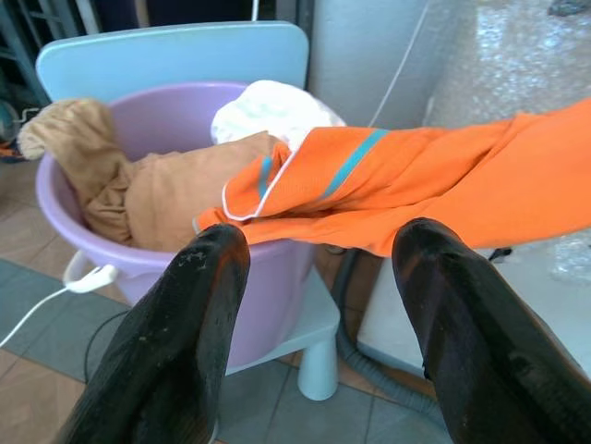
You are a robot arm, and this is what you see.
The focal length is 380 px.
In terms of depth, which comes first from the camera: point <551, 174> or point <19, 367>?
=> point <551, 174>
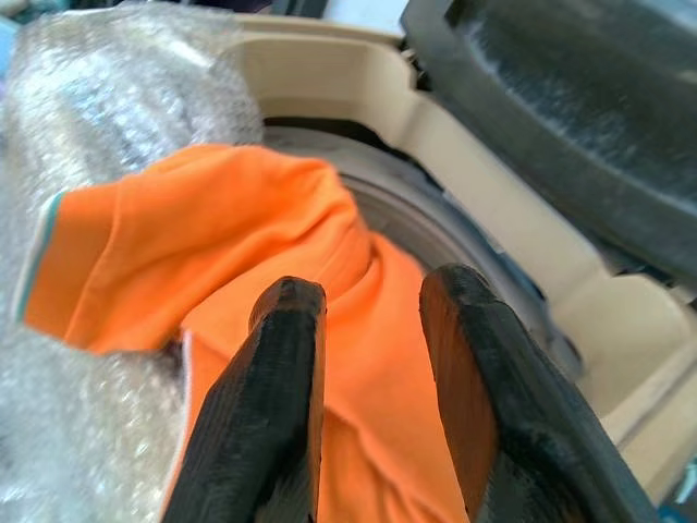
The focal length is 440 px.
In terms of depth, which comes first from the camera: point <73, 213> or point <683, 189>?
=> point <73, 213>
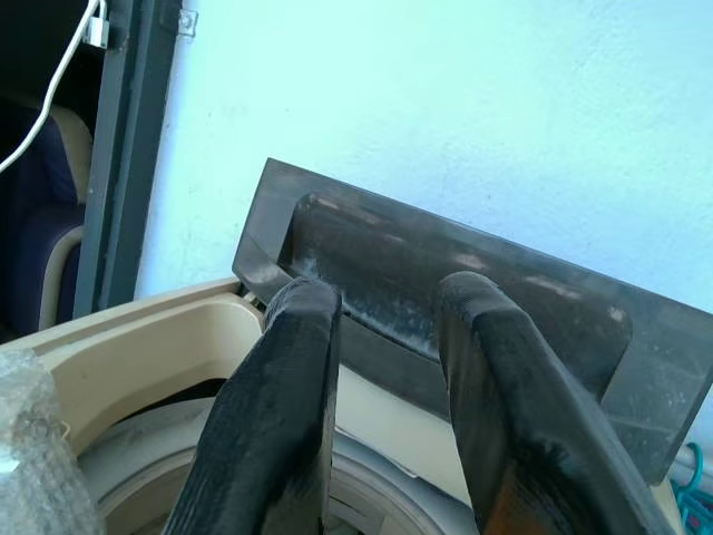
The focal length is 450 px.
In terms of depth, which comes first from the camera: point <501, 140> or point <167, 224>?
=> point <501, 140>
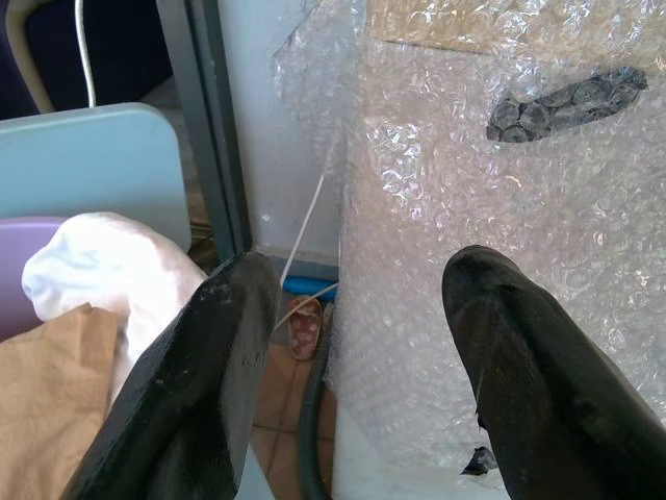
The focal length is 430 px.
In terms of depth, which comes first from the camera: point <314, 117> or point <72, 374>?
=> point <314, 117>
